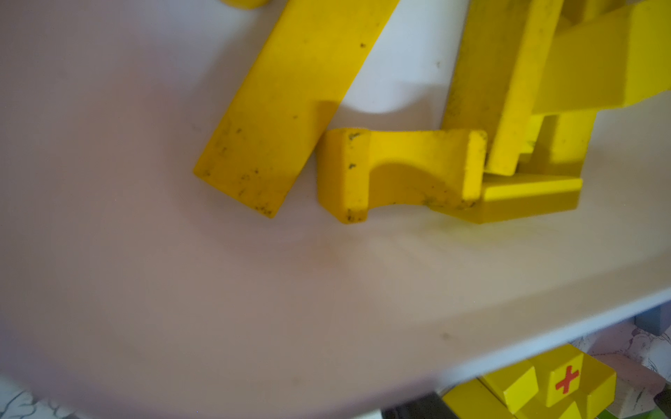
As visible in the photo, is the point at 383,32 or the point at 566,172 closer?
the point at 383,32

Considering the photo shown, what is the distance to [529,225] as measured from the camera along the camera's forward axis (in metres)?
0.10

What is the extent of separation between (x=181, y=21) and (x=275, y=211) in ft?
0.21

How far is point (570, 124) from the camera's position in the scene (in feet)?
0.38

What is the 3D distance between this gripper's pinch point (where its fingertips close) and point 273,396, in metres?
0.06

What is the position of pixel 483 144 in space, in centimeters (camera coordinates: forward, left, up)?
(8.5, -5.8, 2.1)

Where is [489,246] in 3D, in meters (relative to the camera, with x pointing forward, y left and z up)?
(0.092, -0.065, -0.015)

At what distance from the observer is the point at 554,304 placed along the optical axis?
0.220 feet

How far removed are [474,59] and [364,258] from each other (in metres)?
0.09

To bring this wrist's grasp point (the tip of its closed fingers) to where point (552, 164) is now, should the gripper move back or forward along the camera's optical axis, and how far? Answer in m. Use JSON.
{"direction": "forward", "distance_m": 0.021}

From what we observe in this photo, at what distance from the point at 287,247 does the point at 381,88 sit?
0.07 metres

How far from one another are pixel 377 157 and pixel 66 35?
99 millimetres

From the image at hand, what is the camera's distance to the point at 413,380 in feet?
0.16

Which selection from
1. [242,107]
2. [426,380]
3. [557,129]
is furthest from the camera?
[557,129]

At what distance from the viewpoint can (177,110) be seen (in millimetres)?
78

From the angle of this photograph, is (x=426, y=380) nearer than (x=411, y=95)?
Yes

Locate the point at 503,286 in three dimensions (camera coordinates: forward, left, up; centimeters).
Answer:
(7.4, -5.6, -2.4)

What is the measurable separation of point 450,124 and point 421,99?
0.02 m

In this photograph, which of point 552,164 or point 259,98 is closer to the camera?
point 259,98

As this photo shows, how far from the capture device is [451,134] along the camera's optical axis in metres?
0.09

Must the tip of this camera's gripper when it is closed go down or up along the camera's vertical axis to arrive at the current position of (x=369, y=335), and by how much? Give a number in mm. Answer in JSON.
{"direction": "up", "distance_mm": 21}

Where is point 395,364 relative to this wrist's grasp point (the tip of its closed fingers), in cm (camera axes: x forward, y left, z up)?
(-4.4, -1.5, 1.8)

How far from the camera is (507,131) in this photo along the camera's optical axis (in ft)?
0.30

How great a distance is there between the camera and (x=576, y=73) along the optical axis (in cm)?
8.7

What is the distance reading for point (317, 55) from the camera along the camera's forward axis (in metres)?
0.07

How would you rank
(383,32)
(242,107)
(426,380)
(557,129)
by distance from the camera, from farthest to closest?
(557,129) → (383,32) → (242,107) → (426,380)

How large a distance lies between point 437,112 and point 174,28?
0.10m
